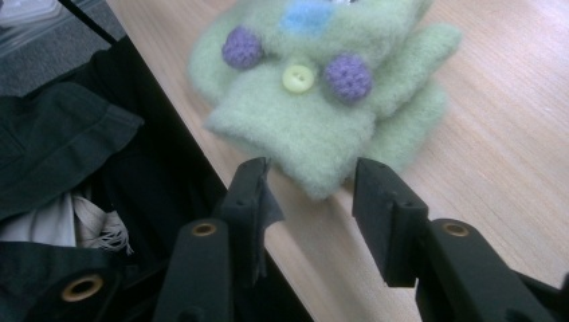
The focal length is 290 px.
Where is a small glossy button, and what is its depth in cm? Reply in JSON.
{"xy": [297, 77], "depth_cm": 10.2}
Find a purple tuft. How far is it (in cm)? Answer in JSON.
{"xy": [242, 50], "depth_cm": 10.8}
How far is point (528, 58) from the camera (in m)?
0.146
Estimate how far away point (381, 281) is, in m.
0.116
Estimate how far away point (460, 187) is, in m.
0.127
